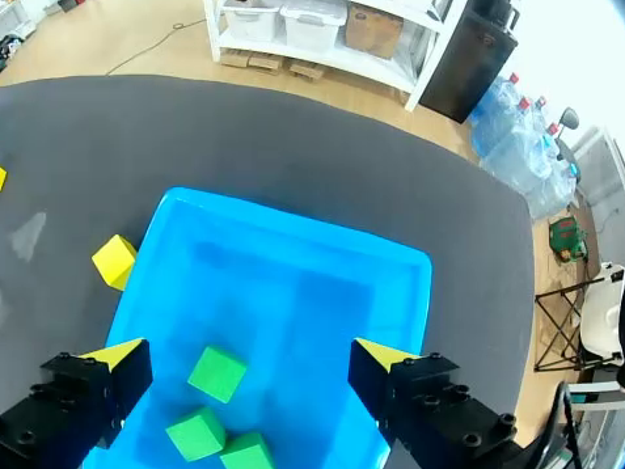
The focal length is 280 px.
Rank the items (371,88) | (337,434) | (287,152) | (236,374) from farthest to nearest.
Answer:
(371,88) → (287,152) → (337,434) → (236,374)

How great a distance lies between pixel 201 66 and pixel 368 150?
146.2cm

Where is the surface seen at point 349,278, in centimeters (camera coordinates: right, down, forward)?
(2.9, 3.4, 21.4)

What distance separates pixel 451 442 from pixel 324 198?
0.711 feet

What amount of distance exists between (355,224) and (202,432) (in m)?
0.201

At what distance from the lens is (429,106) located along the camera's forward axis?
1338 millimetres

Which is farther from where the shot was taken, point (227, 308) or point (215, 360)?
point (227, 308)

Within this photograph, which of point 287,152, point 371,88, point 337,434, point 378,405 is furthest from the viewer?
point 371,88

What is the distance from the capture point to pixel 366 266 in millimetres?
180

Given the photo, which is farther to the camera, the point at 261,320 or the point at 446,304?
the point at 446,304

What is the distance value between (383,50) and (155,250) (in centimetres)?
149.4

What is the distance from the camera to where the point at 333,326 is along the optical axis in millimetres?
202

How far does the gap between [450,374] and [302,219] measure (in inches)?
4.27

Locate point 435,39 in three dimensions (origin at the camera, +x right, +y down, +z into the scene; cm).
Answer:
(63.2, -90.7, 97.7)

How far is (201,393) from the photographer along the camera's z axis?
0.170 m

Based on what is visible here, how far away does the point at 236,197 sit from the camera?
0.764ft

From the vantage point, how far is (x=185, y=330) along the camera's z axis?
0.184 meters

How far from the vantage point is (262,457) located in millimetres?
133

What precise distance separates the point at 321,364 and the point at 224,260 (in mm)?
110

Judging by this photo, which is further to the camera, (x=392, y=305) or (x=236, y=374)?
(x=392, y=305)

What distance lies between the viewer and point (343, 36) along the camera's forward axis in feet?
3.878

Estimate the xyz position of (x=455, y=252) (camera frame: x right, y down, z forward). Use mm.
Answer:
(143, 16, 249)

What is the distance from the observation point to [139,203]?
21.8cm
